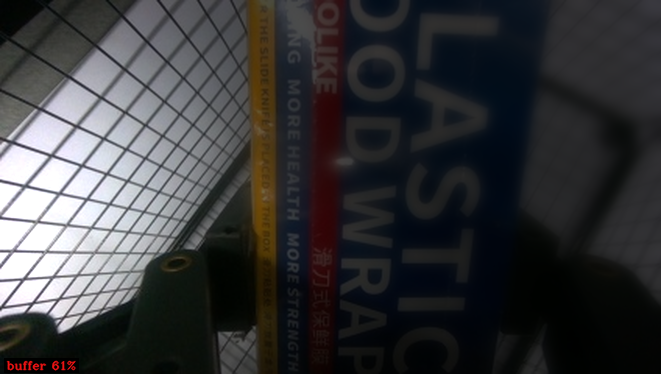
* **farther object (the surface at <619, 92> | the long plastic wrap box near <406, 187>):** the surface at <619, 92>
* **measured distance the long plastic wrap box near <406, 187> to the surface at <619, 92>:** 9.4 in
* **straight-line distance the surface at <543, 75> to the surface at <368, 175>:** 8.8 in
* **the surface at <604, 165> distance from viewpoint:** 8.1 in
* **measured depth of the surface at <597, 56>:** 8.6 in
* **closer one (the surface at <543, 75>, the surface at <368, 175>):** the surface at <368, 175>
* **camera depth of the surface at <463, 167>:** 2.2 in
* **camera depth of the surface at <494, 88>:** 2.1 in
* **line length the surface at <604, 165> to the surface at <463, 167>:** 8.3 in
